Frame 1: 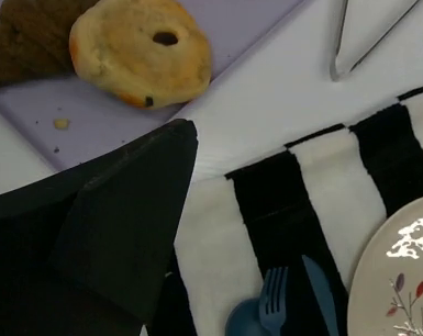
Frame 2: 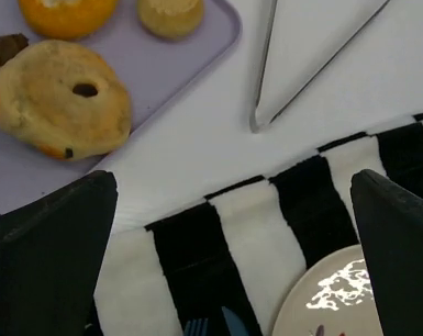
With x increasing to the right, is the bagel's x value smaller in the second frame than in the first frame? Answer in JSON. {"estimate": "yes"}
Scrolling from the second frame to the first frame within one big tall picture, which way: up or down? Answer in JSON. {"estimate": "down"}
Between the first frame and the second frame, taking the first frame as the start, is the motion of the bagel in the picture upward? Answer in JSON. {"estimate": "no"}
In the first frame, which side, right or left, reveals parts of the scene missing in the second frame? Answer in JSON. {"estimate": "left"}
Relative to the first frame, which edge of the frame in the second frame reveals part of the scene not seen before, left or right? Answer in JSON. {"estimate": "right"}
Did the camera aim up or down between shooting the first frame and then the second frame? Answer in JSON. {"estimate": "up"}
